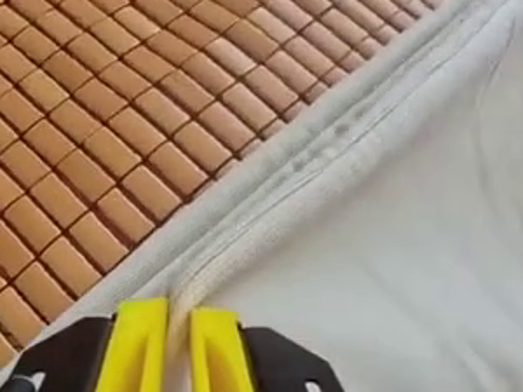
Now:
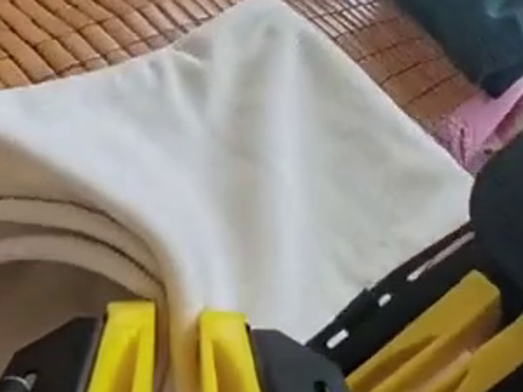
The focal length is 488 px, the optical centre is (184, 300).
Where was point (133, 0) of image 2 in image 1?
out of view
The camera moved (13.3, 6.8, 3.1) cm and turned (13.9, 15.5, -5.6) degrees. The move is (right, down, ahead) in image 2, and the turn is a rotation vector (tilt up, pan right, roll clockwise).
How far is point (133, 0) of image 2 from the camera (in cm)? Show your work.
Same point in image 1: out of view, so can't triangulate
Depth: about 46.9 cm
